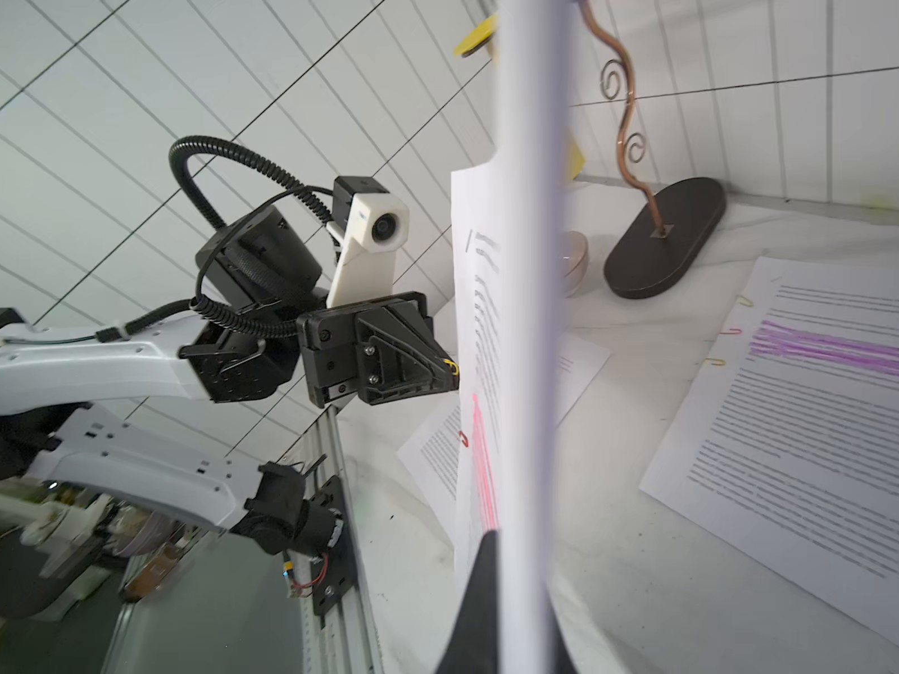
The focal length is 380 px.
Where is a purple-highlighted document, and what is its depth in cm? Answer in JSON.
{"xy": [844, 443], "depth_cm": 31.5}
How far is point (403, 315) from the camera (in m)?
0.275
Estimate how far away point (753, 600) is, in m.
0.288
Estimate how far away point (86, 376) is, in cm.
33.0
